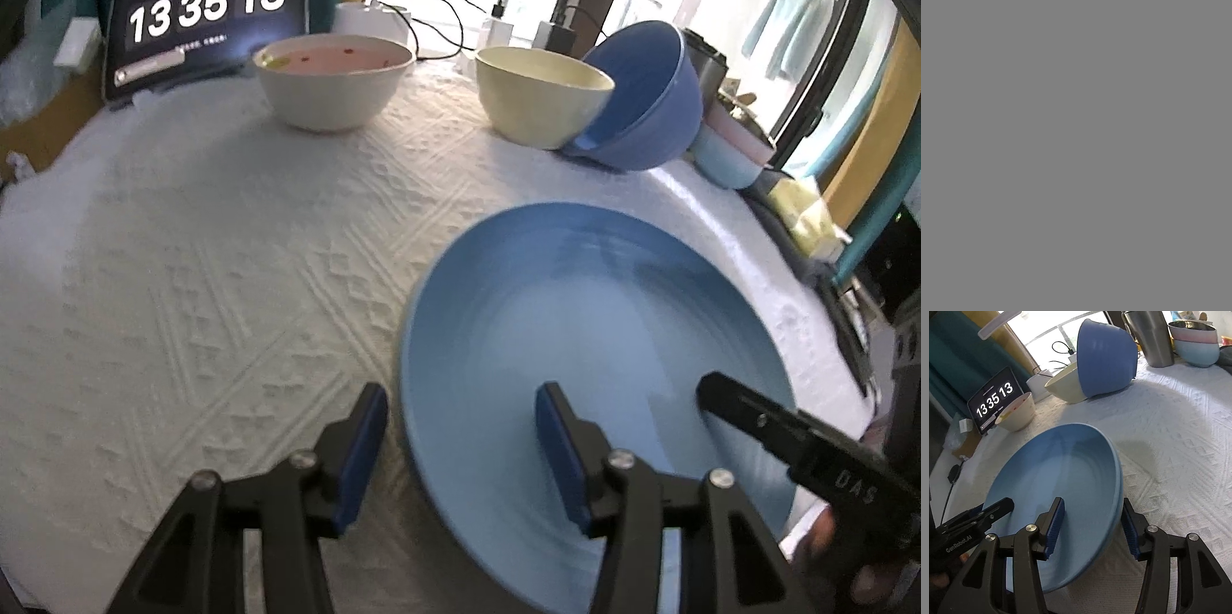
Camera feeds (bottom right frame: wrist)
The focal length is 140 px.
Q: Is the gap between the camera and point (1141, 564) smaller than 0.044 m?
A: nope
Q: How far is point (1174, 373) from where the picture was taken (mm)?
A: Point (1174, 373) appears at a camera distance of 204 mm.
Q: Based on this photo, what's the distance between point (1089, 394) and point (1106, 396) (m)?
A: As the crow flies, point (1089, 394) to point (1106, 396) is 0.038 m.
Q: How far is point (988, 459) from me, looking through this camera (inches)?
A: Seen from the camera, point (988, 459) lies at a depth of 13.6 in.
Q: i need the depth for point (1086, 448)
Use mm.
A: The camera is separated from point (1086, 448) by 153 mm.
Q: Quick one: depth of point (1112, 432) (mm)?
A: The distance between the lens and point (1112, 432) is 185 mm.
